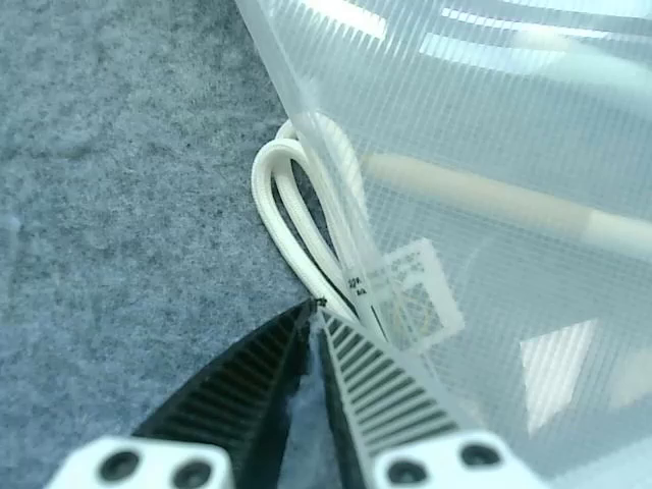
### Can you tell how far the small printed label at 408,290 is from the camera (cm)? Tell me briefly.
Somewhere near 13.3 centimetres.

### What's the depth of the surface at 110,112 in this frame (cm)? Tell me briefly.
It's about 14.7 centimetres away.

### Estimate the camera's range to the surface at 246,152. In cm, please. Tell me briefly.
Looks like 14.3 centimetres.

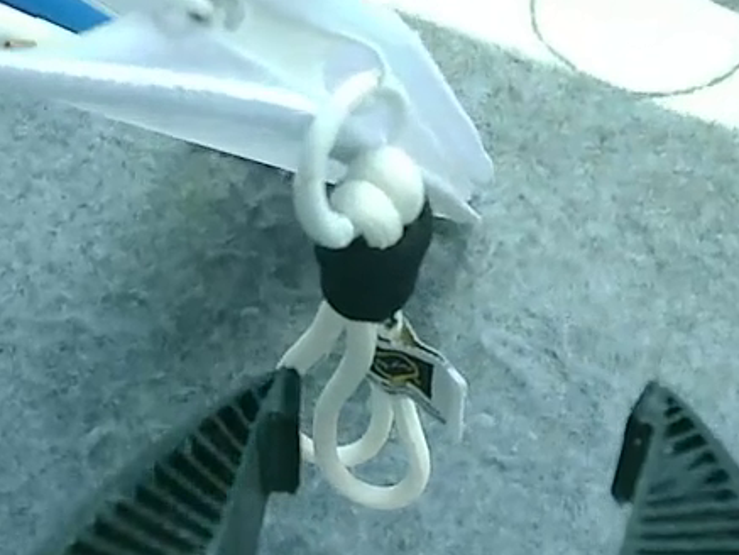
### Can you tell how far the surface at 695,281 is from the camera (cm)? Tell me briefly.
Somewhere near 27.4 centimetres.

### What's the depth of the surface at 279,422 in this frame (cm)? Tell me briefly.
It's about 11.9 centimetres away.

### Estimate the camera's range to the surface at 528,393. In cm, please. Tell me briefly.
Looks like 26.1 centimetres.

